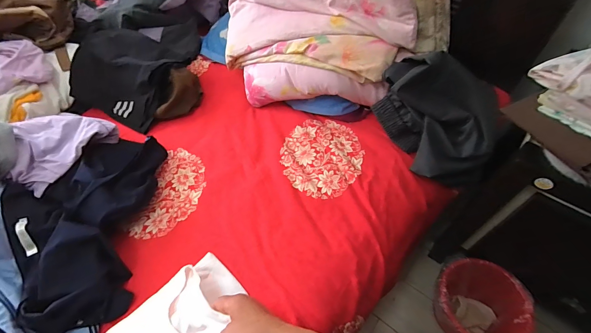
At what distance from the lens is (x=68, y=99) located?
83.3 cm

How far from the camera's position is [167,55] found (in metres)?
0.845

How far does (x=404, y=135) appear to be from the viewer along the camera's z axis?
68.6 cm

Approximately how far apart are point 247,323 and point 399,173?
1.458 feet

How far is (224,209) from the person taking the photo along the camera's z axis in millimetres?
654

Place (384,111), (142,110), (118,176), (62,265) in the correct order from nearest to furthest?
(62,265) → (118,176) → (384,111) → (142,110)

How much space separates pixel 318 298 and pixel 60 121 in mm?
686

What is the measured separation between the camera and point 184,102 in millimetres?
799

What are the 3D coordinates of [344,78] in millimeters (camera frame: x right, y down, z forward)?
(114, -206, 702)

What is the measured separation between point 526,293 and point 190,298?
2.392 ft

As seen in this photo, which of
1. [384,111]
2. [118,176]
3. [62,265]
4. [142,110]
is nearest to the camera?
[62,265]

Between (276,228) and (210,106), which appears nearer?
(276,228)

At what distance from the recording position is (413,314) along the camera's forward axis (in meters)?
0.827

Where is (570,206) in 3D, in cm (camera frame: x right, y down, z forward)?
(47.3, 6.8, 51.6)

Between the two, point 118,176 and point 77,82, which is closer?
point 118,176

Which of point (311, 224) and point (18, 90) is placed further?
point (18, 90)

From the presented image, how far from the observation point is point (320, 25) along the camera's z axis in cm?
71.2

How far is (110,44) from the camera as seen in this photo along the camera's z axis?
2.684ft

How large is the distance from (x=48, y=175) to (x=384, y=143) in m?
0.721

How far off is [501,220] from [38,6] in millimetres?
1297

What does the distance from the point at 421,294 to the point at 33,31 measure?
1.309 meters

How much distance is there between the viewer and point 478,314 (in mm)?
753

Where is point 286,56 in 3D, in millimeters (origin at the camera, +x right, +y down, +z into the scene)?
(-22, -269, 735)
